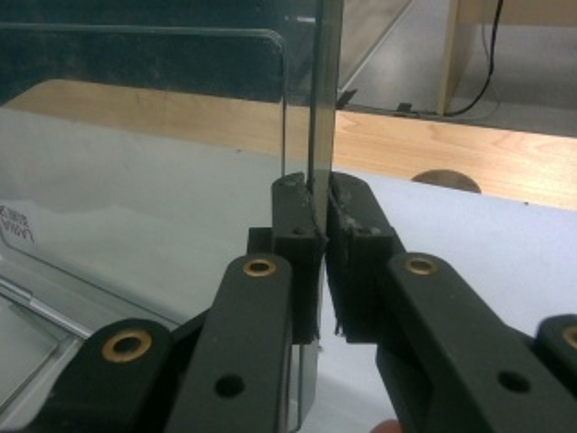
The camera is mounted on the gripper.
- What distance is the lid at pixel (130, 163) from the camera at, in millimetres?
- The camera sees the lid at pixel (130, 163) at a depth of 151 millimetres.
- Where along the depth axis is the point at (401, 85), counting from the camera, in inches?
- In this image, the depth of the point at (401, 85) is roughly 66.0 inches.
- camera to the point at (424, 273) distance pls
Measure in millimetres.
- The camera is separated from the point at (424, 273) by 70 millimetres.
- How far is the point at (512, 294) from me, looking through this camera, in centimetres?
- The range from the camera to the point at (512, 294) is 19.1 centimetres.
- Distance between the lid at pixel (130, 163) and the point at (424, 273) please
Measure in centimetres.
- The actual distance between the lid at pixel (130, 163) and the point at (424, 273) is close to 12.2 centimetres.
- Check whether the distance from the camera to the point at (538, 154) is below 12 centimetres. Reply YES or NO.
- NO
